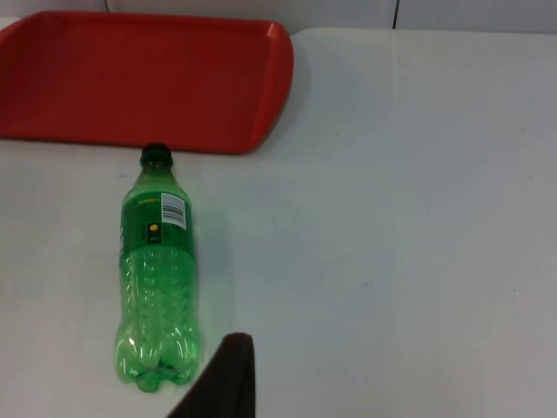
range to the point at (102,214) (mm): 523
lens-to-point at (150,153) distance (mm): 517
the point at (179,306) camera distance (mm): 403
the point at (476,212) camera distance (mm): 516
